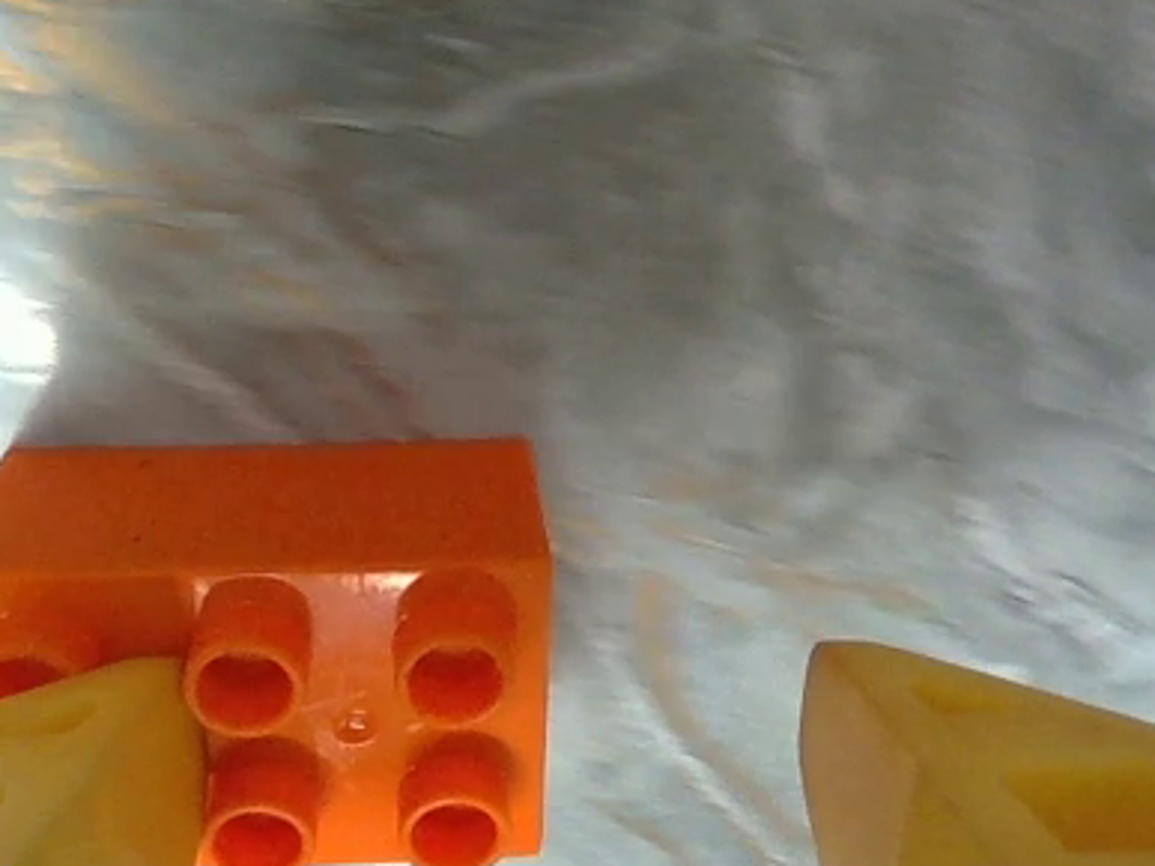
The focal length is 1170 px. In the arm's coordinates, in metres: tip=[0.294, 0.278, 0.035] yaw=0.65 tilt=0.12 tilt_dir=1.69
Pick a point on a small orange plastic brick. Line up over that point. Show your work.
Small orange plastic brick: at (252, 625)
Spot straight below the gripper: (506, 708)
Error right in the image ≈ -0.019 m
Error up in the image ≈ 0.010 m
Image right, in the arm's axes = (cos(yaw), sin(yaw)) = (cos(0.65), sin(0.65)) = (0.796, 0.605)
Image up, in the arm's axes = (-sin(yaw), cos(yaw)) = (-0.605, 0.796)
Move = error right × image right + error up × image up = -0.019 × (0.796, 0.605) + 0.010 × (-0.605, 0.796) = (-0.021, -0.004) m
Goal = tip + move = (0.294, 0.278) + (-0.021, -0.004) = (0.273, 0.274) m
Distance to move = √((-0.021)² + (-0.004)²) = 0.021 m
Already lined up (within 0.02 m)? 0.021 ≥ 0.02, so no
